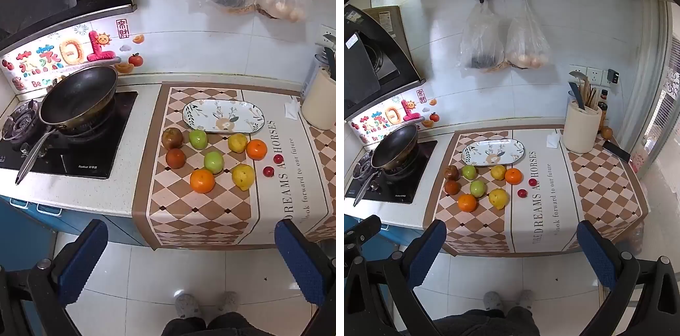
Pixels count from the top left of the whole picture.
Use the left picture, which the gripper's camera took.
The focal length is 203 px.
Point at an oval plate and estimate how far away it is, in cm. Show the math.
Position in the image: (223, 116)
Edges: (182, 113), (264, 118)
Apparent span = √((264 - 182)² + (118 - 113)²) = 82 px
Physical span ≈ 28.3 cm
Depth = focal length · physical span / apparent span = 203 · 28.3 / 82 = 70.1 cm
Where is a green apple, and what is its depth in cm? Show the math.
Position in the image: (198, 139)
Edges: (198, 129), (198, 149)
Apparent span = 149 - 129 = 20 px
Physical span ≈ 6.0 cm
Depth = focal length · physical span / apparent span = 203 · 6.0 / 20 = 60.9 cm
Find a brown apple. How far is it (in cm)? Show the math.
Position in the image: (172, 138)
Edges: (161, 138), (183, 138)
Apparent span = 183 - 161 = 22 px
Physical span ≈ 6.3 cm
Depth = focal length · physical span / apparent span = 203 · 6.3 / 22 = 58.1 cm
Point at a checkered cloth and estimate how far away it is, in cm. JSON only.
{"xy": [206, 214], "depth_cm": 50.3}
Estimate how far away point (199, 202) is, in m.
0.522
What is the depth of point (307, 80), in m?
0.695
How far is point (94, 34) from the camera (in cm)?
61.2
